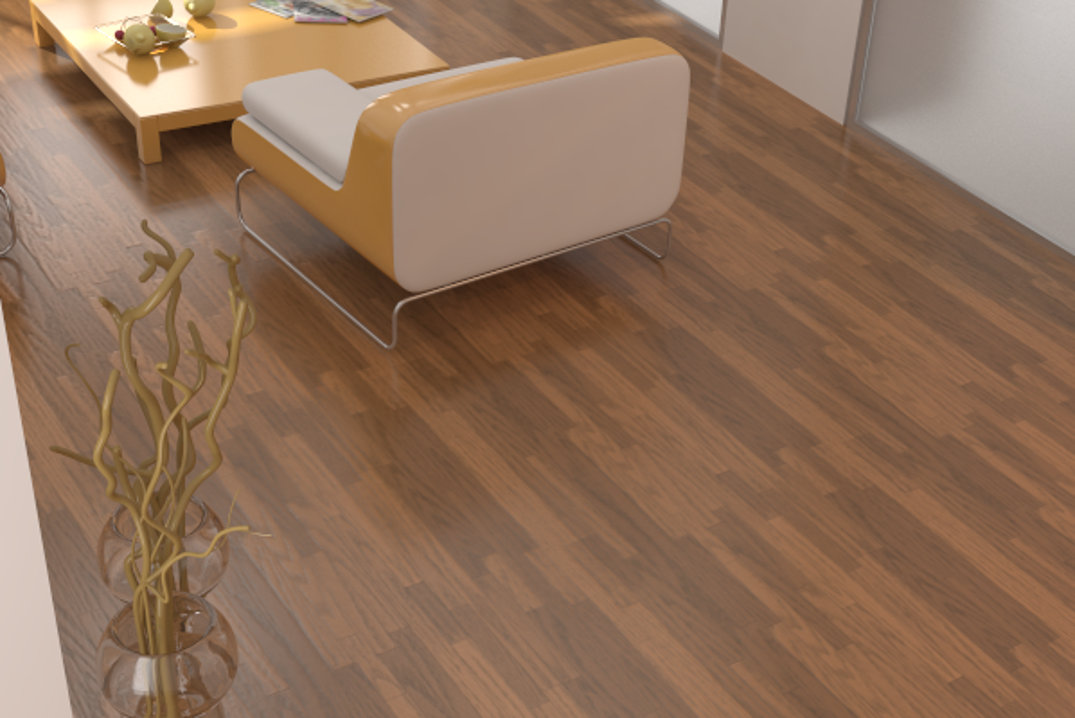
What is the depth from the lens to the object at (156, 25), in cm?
500.4
